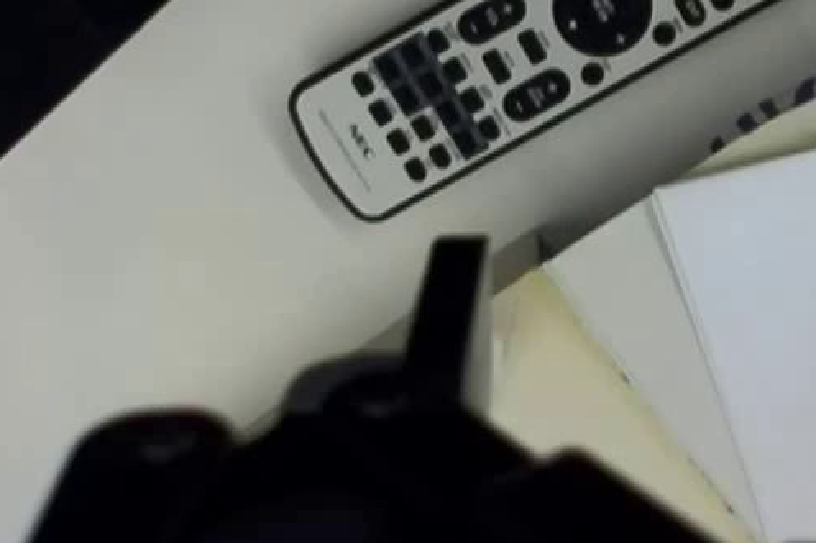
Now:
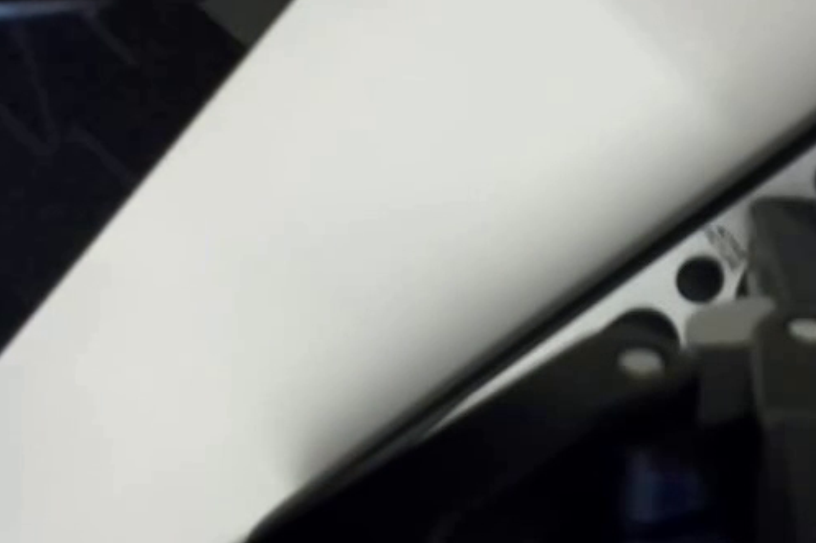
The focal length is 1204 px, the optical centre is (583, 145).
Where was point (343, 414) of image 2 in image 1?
[346, 35]
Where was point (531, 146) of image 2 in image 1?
out of view
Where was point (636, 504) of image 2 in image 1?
on the gripper
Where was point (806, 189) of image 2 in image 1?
out of view
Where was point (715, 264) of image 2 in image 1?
out of view
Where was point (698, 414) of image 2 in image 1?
on the gripper
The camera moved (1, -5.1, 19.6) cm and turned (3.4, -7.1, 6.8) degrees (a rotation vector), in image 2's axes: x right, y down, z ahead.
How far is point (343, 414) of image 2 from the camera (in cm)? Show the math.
Same point in image 1: (346, 35)
Lens distortion: small
Corrected for the turn = (346, 35) rotated by (-3.4, 7.1, -6.8) degrees = (491, 127)
Shift in y = 127 - 414 = -287 px
Pixels from centre = 127 - 145 = -18 px
Depth = (focal length * move down - pixels from centre * move ahead) / shift = (1204 * (-5.1) - (-18) * 19.6) / (-287) = (-6140.4 - (-352.8)) / (-287) = -5787.6 / (-287) = 20.2 cm
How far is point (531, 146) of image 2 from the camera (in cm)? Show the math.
Same point in image 1: out of view, so can't triangulate
Estimated depth ≈ 19.2 cm
